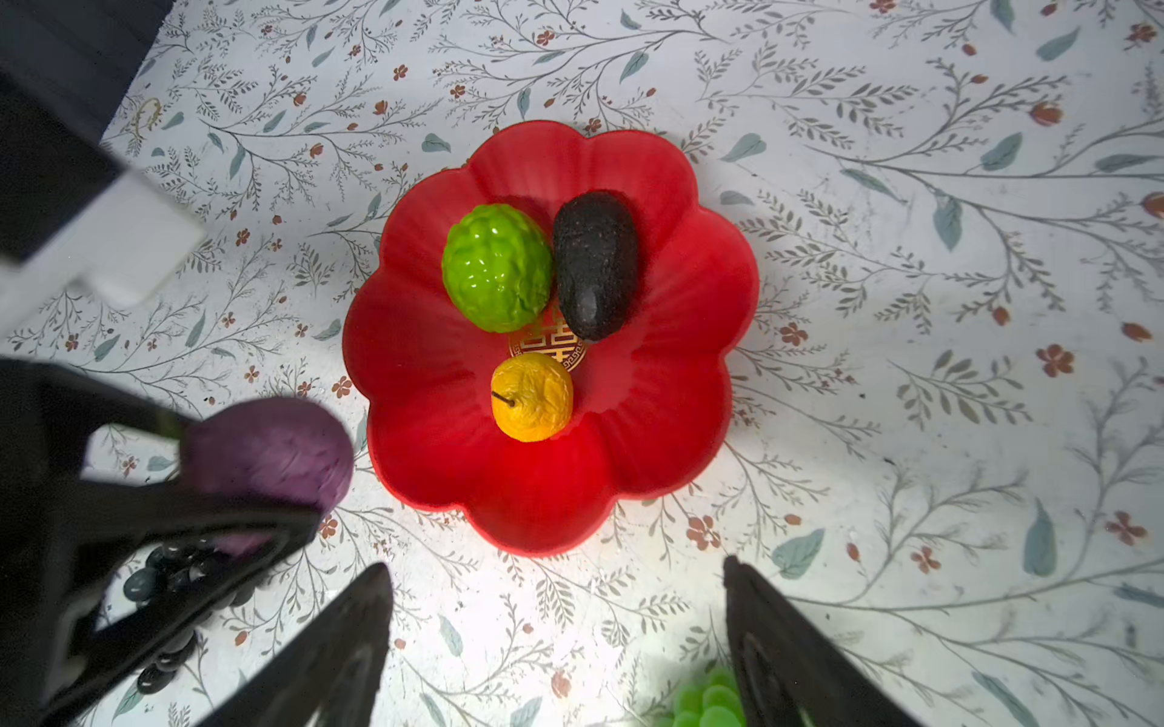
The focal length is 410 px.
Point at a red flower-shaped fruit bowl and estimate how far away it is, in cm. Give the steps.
Location: (640, 437)
Opposite edges: (369, 450), (727, 221)
Size in the image = sqrt((727 - 369)^2 + (450 - 221)^2) = 425 px
Real size ≈ 24.4 cm
Depth = focal length * real size / size in the image = 410 * 24.4 / 425 = 23.5 cm
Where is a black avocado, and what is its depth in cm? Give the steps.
Location: (596, 238)
Opposite edges: (593, 191), (600, 339)
Size in the image = sqrt((600 - 593)^2 + (339 - 191)^2) = 148 px
Real size ≈ 8.6 cm
Depth = focal length * real size / size in the image = 410 * 8.6 / 148 = 23.8 cm
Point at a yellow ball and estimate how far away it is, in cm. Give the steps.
Location: (531, 382)
Opposite edges: (492, 399), (572, 395)
Size in the image = sqrt((572 - 492)^2 + (399 - 395)^2) = 80 px
Real size ≈ 4.7 cm
Depth = focal length * real size / size in the image = 410 * 4.7 / 80 = 24.1 cm
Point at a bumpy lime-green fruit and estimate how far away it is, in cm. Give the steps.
Location: (499, 261)
Opposite edges: (455, 305), (542, 232)
Size in the image = sqrt((542 - 455)^2 + (305 - 232)^2) = 114 px
Real size ≈ 6.9 cm
Depth = focal length * real size / size in the image = 410 * 6.9 / 114 = 24.8 cm
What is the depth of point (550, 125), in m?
0.27
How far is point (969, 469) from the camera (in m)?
0.22
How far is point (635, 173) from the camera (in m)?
0.27
